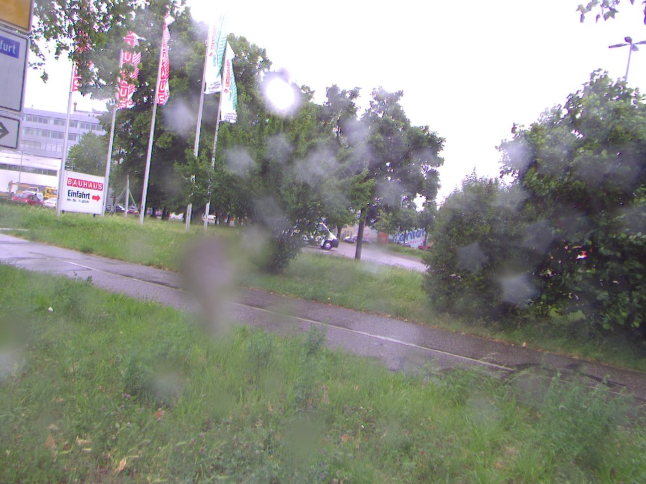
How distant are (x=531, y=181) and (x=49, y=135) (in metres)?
8.54

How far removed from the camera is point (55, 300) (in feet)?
21.0

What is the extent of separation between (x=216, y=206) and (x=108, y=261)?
10.5 ft

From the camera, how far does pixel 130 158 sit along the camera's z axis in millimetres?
50163

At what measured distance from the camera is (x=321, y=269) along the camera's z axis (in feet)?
50.6

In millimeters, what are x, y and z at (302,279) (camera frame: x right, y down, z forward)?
(-567, 976, 13182)

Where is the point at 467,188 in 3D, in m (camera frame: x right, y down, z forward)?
(2.91, -1.03, 10.05)

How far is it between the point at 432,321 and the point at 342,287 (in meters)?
2.84

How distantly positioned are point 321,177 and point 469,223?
4996 millimetres

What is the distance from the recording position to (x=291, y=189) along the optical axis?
12.8 m

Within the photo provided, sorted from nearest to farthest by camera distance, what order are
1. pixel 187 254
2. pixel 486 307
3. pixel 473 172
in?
pixel 486 307 → pixel 473 172 → pixel 187 254

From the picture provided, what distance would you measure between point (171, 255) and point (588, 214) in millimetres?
11540

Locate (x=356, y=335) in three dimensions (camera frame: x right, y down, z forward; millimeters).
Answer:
(511, 1397, 7623)

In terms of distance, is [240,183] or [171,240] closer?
[240,183]

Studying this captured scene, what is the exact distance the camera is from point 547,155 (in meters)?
8.75

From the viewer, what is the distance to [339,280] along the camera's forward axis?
13799 millimetres

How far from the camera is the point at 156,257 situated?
14044 mm

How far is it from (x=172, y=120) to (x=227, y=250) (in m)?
31.7

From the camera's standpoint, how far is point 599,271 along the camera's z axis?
9.70 metres

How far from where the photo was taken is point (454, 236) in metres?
10.1

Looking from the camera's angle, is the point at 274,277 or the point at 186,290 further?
the point at 274,277

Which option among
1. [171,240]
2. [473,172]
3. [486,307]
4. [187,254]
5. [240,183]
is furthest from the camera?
[171,240]

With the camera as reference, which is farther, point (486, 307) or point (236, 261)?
point (236, 261)
